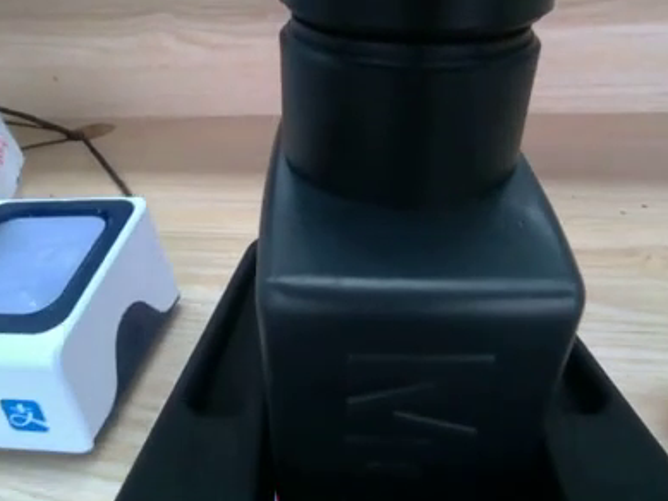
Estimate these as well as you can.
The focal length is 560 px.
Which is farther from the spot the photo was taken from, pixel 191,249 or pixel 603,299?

Pixel 191,249

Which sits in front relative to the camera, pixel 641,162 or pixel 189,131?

Pixel 641,162

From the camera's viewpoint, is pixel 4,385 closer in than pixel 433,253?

No

